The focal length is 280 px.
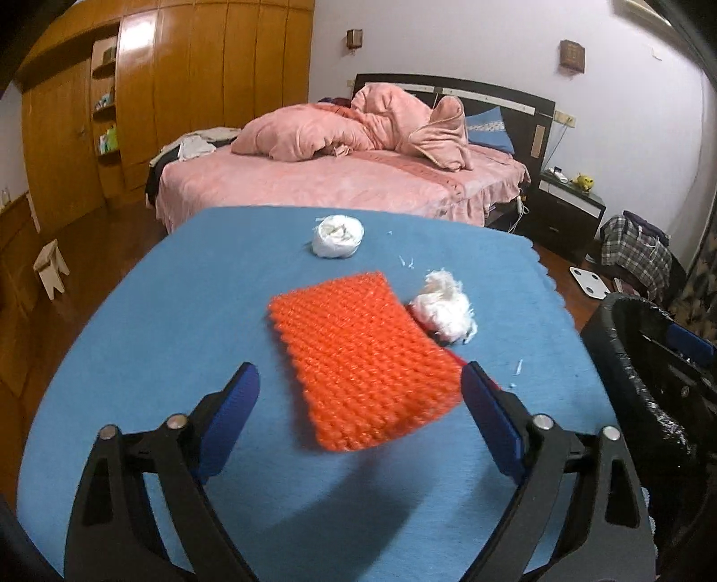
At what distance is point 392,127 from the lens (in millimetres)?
1061

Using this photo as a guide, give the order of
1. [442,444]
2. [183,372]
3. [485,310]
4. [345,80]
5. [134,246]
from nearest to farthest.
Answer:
[442,444] < [183,372] < [485,310] < [134,246] < [345,80]

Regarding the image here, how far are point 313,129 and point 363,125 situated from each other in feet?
1.193

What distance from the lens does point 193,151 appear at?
42.50 inches

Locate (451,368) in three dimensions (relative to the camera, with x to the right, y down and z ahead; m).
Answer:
(0.057, 0.047, 0.164)

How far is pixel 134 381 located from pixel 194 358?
0.064 m

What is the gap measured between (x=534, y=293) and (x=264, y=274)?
1.073ft

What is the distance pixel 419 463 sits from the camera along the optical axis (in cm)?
14.9

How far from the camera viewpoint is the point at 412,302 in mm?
231

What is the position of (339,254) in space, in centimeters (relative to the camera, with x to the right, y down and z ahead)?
(-2.4, -4.6, 31.3)

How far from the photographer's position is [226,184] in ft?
2.171

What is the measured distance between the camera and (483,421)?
3.37 inches

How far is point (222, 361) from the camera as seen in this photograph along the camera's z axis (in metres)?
0.199

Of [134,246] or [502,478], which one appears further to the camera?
[134,246]

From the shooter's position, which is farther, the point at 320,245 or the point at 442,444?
the point at 320,245

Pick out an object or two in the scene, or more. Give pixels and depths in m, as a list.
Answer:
- blue mat (156, 336): 0.208 m
- orange bubble-wrap pouch (362, 358): 0.171 m

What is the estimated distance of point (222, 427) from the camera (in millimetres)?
75

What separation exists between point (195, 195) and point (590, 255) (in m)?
2.365
